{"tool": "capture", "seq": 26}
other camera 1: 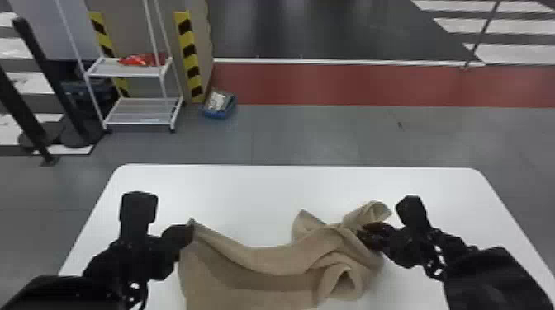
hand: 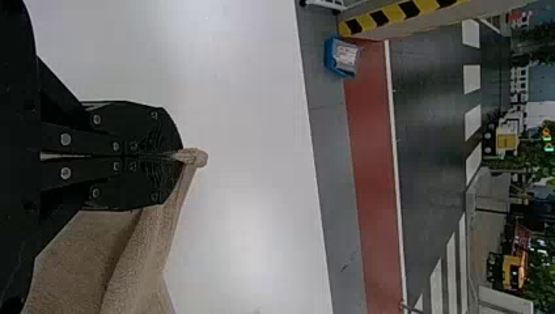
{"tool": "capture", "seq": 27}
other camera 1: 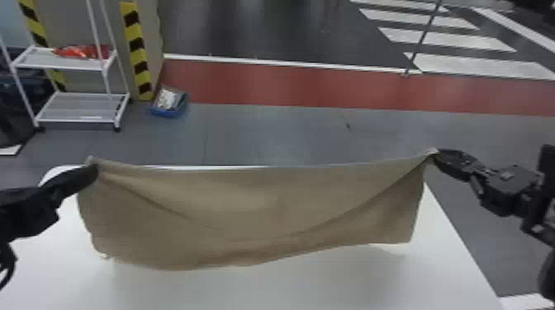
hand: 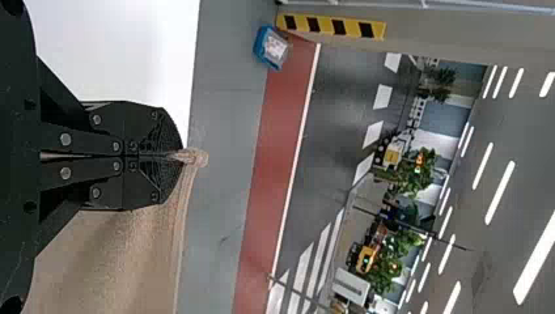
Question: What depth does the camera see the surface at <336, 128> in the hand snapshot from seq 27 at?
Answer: Approx. 432 centimeters

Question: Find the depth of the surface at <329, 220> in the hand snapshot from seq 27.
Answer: Approx. 565 centimeters

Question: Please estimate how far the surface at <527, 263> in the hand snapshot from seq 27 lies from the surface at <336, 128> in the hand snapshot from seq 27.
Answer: Approx. 283 centimeters

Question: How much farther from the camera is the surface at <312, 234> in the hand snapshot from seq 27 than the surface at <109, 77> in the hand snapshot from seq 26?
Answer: 457 centimeters

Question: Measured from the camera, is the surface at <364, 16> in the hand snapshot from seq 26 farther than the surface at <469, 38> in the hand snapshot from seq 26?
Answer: No

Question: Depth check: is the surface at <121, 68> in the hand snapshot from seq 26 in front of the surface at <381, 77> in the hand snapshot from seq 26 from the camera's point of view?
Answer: Yes

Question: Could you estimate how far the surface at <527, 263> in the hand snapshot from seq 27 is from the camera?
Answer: Approx. 329 centimeters

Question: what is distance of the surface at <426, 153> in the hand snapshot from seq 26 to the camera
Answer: Approx. 373 centimeters

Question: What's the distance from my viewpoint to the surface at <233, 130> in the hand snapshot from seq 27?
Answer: Approx. 207 centimeters

